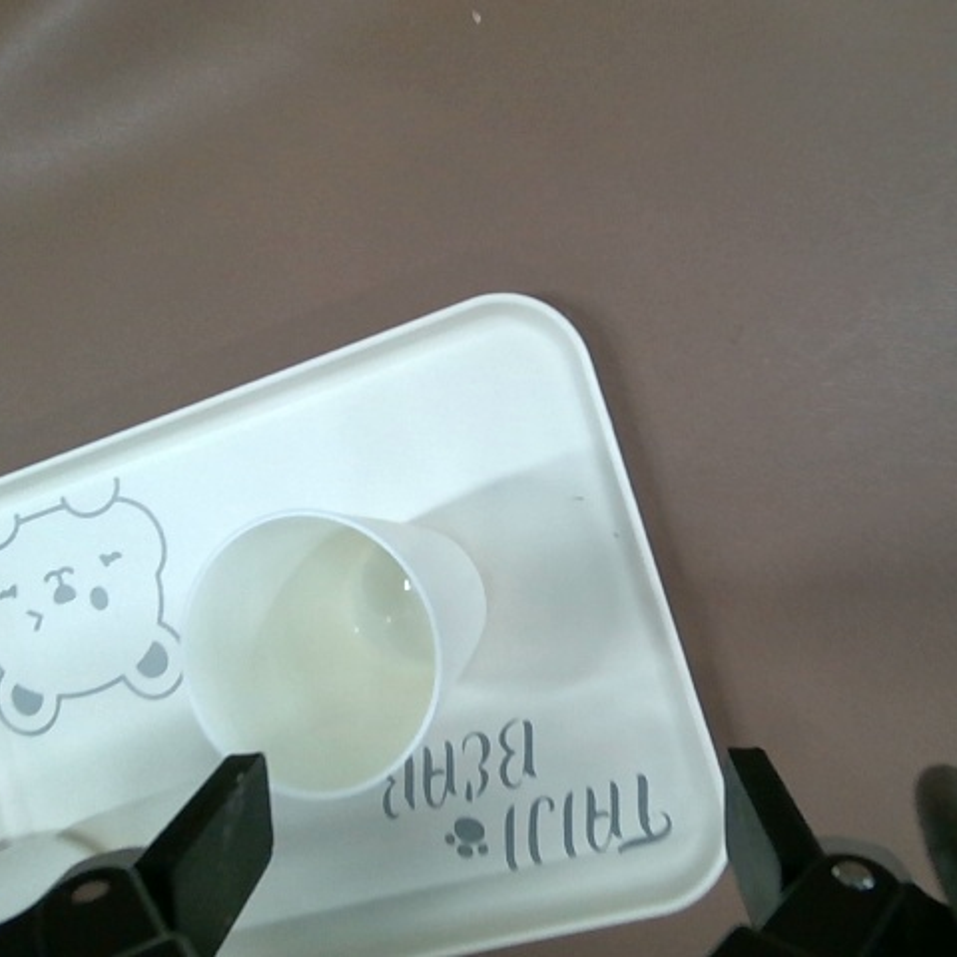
[request] If the tray at (557,808) were picked up and set down at the cup at (331,627), which way would it have moved across the image: left or right?
[reply] left
[request] The cup at (331,627) won't move. To reach it, does the tray at (557,808) go up or down in the image?
[reply] up
